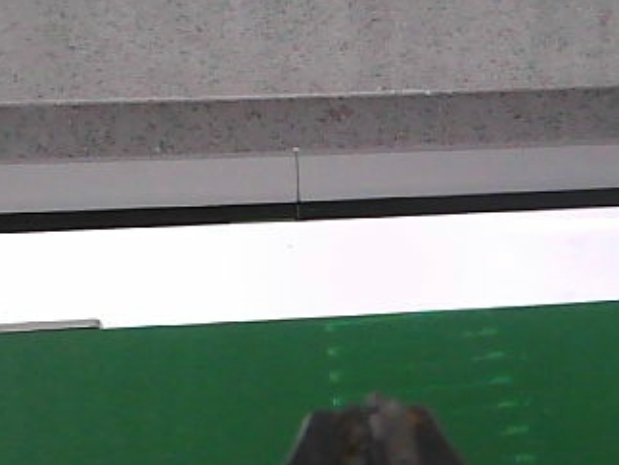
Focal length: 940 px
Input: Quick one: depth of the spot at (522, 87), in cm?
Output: 56.8 cm
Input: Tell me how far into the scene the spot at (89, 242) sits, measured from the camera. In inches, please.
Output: 24.1 in
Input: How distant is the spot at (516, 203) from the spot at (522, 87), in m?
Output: 0.094 m
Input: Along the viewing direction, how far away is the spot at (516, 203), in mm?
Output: 632 mm
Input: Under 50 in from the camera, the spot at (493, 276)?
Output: Yes
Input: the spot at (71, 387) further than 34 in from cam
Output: No
